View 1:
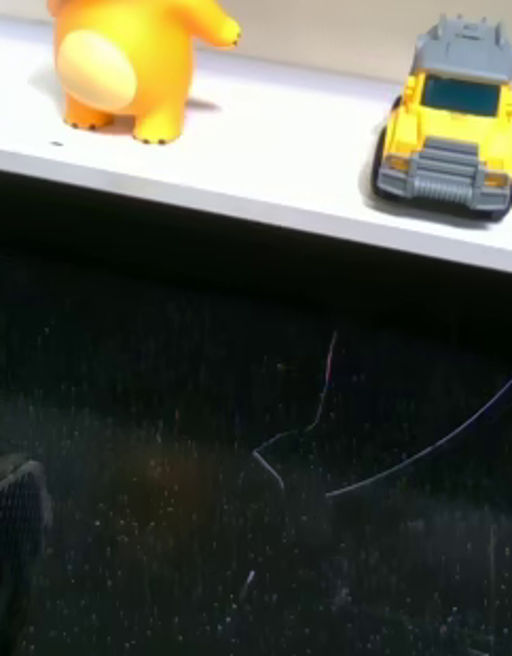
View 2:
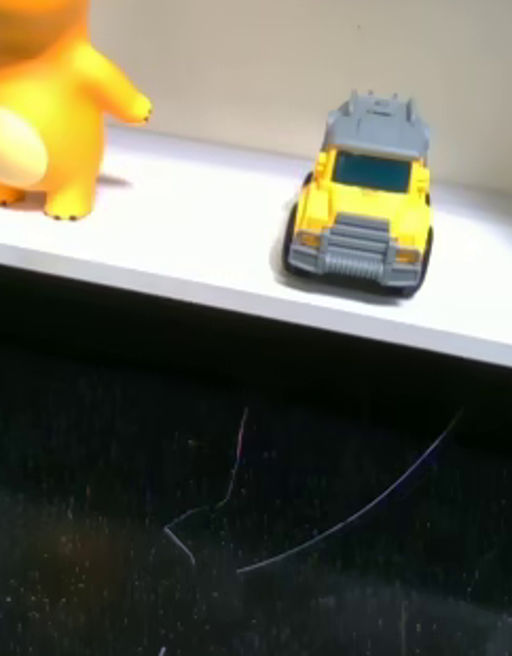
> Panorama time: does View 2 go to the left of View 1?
no
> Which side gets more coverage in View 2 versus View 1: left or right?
right
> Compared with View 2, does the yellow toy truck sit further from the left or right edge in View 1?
left
